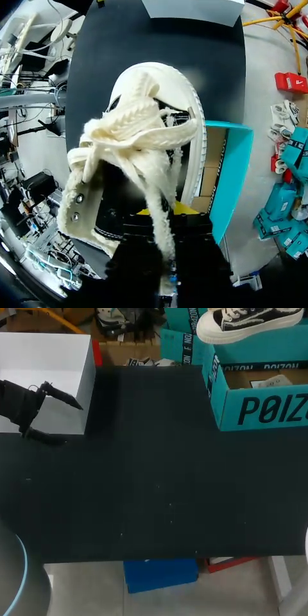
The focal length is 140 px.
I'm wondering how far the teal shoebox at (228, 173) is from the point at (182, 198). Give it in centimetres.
26 cm
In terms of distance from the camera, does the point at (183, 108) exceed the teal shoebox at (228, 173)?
No
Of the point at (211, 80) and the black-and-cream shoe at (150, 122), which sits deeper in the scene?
The point at (211, 80)
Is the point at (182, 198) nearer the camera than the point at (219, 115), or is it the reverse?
The point at (182, 198)
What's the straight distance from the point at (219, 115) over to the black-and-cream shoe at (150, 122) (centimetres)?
34 cm
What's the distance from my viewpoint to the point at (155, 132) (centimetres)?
8 cm
